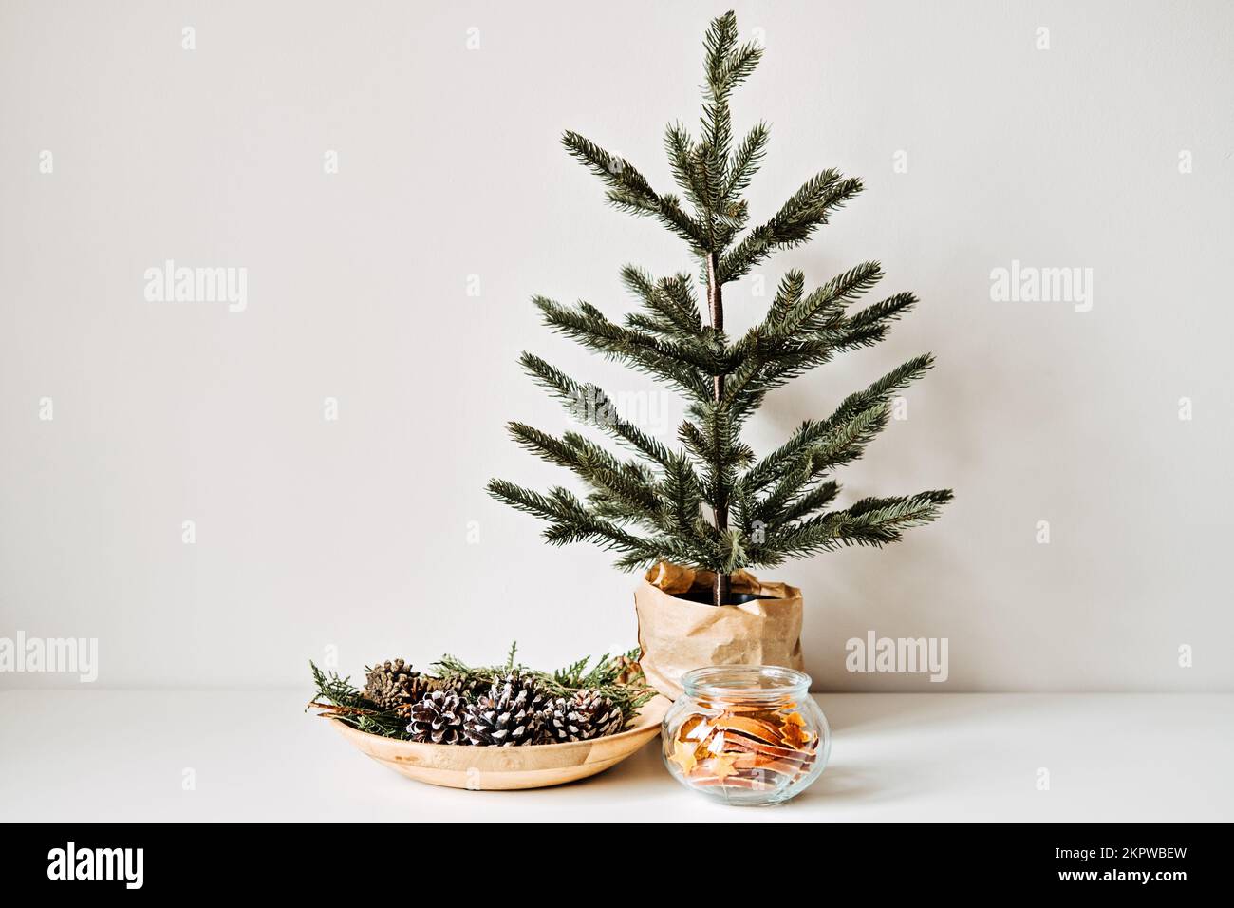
What's the biggest dimension of the wooden bowl, in cm? Leave out the unit.
22.1
What's the biggest dimension of the paper pot cover, in cm? Leave out the unit.
12.5
What's the biggest dimension of the small pine cone located at <581, 718>, in cm? Leave out the unit.
5.5
how far away is the small christmas tree from the camera in this shot
Report lengths in cm. Leave out the unit.
116.8
